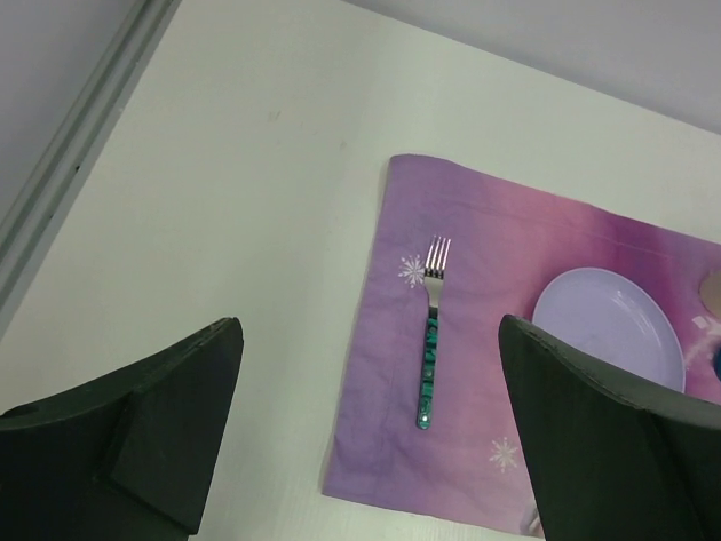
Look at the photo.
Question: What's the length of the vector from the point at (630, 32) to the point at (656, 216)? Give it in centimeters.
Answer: 26.3 centimeters

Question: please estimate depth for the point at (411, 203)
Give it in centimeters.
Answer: 55.2 centimeters

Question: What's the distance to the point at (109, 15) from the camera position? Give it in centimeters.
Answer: 55.6 centimeters

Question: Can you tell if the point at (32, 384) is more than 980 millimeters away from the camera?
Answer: no

